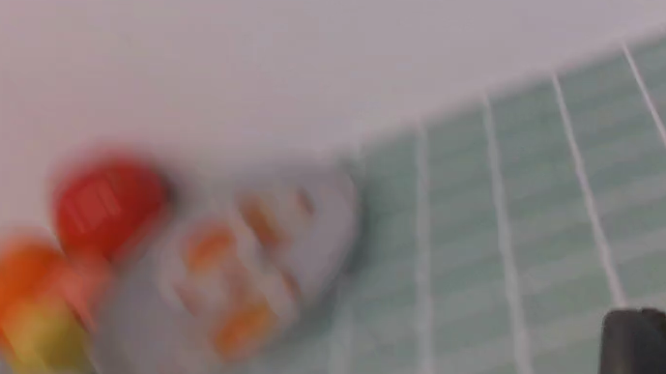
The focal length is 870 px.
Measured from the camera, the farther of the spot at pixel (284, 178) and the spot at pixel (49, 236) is the spot at pixel (49, 236).
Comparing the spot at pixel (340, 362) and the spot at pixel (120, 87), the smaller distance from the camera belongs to the spot at pixel (340, 362).
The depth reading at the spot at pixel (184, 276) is 57.2 cm.
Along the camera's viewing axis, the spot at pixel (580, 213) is 45.2 cm out.
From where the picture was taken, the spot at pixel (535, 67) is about 58.7 cm away.
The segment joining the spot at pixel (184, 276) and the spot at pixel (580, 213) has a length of 25.8 cm.
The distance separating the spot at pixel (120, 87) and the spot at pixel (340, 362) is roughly 28.6 cm.
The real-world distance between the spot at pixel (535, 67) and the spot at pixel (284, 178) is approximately 18.7 cm.
